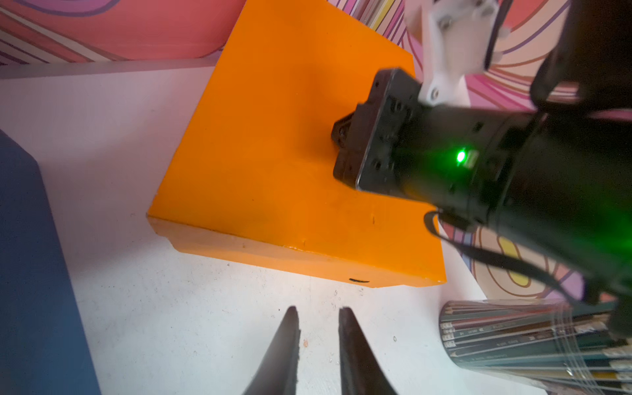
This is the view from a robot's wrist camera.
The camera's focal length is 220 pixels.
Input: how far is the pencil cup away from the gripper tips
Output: 11.0in
